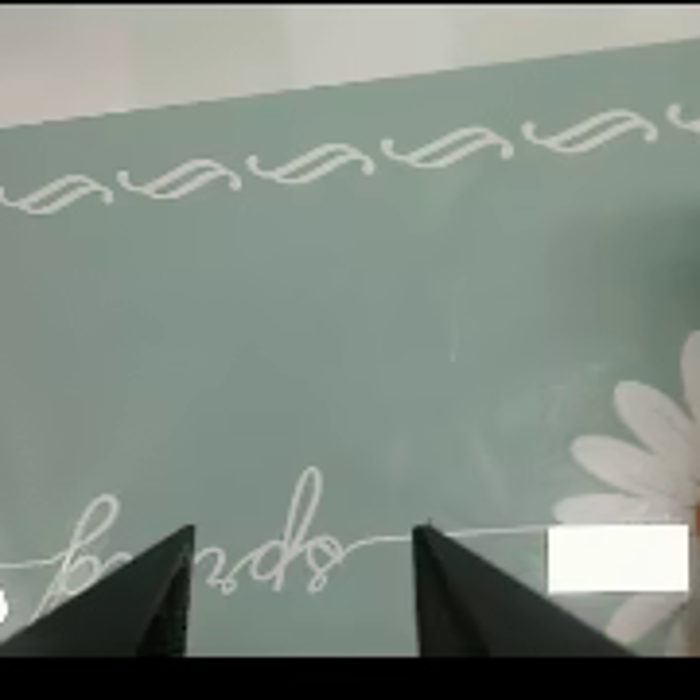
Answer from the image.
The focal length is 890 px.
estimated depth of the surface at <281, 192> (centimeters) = 25
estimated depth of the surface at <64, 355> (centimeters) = 27
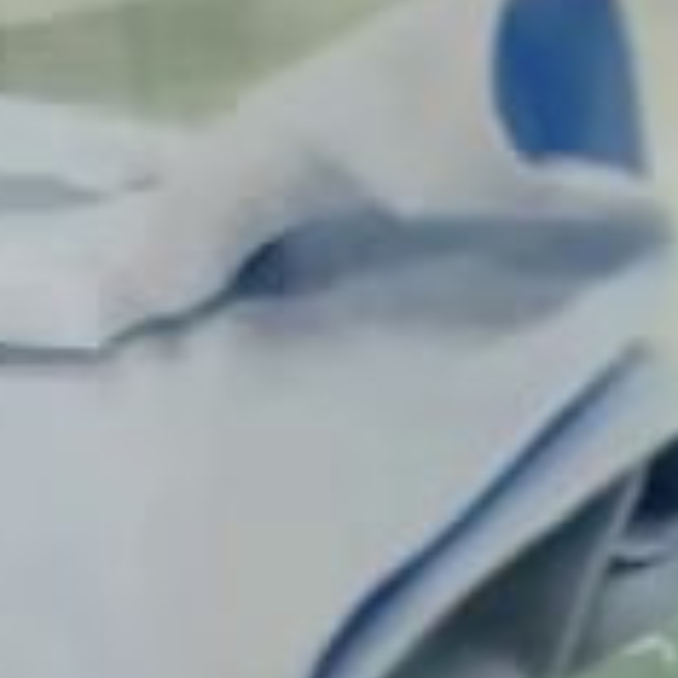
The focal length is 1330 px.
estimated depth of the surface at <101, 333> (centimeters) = 35
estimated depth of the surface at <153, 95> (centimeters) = 35
